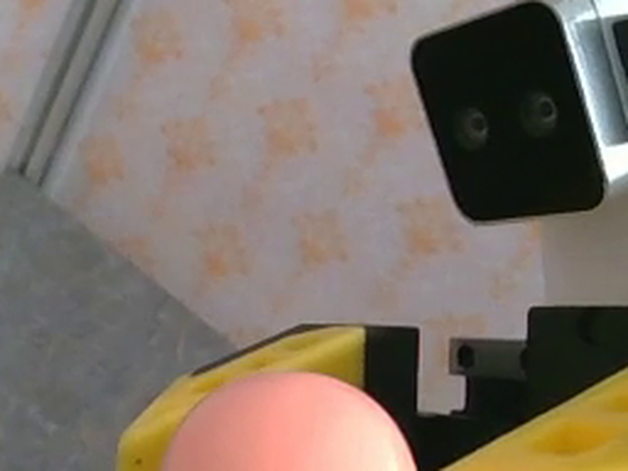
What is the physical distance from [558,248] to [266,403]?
5.68 inches

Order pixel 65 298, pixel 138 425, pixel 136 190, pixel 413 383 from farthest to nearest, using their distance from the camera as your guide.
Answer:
1. pixel 136 190
2. pixel 65 298
3. pixel 413 383
4. pixel 138 425

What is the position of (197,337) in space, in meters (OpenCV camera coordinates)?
(-0.092, 0.080, 0.753)

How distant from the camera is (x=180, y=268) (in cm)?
85.0

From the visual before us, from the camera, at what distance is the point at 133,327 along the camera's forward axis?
0.72 meters

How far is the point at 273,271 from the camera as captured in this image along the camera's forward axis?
81.2cm

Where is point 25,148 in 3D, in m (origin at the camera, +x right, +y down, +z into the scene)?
(-0.260, -0.078, 0.865)

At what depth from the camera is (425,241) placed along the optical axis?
2.478 feet

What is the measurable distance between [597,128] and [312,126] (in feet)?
2.00

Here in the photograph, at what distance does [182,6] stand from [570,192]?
67.0 centimetres

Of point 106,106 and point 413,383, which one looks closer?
point 413,383

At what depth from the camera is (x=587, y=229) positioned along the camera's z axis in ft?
0.65

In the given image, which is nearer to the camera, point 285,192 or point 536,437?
point 536,437

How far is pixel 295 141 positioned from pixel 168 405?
0.61 meters

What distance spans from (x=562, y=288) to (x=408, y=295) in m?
0.56

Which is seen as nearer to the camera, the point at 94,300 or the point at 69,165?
the point at 94,300

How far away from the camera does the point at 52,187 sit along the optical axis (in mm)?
885

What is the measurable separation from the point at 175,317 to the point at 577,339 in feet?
1.98

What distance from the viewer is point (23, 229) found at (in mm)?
761

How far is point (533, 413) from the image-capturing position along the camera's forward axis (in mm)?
190

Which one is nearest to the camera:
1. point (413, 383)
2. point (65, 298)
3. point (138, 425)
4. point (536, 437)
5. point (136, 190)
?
point (536, 437)

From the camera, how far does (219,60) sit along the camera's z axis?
31.63 inches

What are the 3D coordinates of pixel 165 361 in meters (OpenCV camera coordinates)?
(-0.109, 0.093, 0.703)
